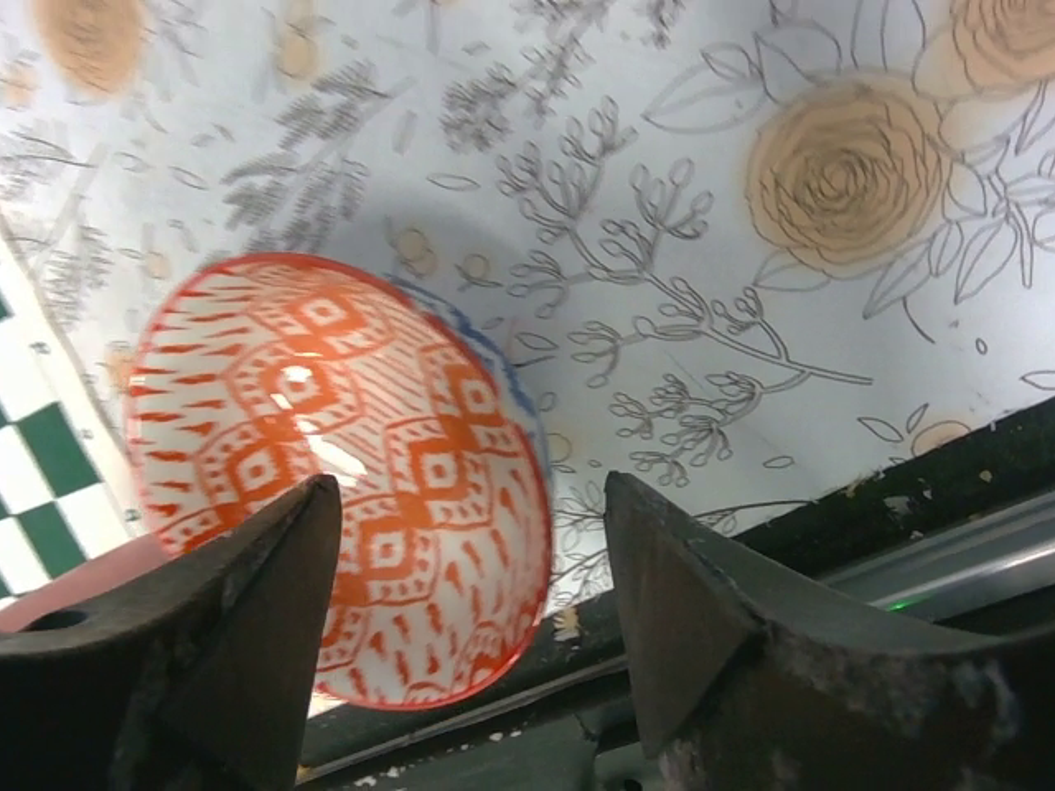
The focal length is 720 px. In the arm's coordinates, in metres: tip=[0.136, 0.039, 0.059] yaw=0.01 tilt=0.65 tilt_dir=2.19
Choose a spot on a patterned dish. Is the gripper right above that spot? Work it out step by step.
Patterned dish: pixel (305, 378)
Spot straight below the gripper: (555, 403)
Error right in the picture ≈ -0.071 m
Error up in the picture ≈ 0.004 m
Picture right, in the arm's axes = (cos(yaw), sin(yaw)) = (cos(0.01), sin(0.01)) = (1.000, 0.010)
Picture up, in the arm's axes = (-sin(yaw), cos(yaw)) = (-0.010, 1.000)
Move = error right × picture right + error up × picture up = -0.071 × (1.000, 0.010) + 0.004 × (-0.010, 1.000) = (-0.071, 0.003) m
New position = tip + move = (0.136, 0.039) + (-0.071, 0.003) = (0.065, 0.042) m
Length of the move = √((-0.071)² + 0.003²) = 0.071 m
Lined up (within 0.02 m)? 0.071 ≥ 0.02, so no
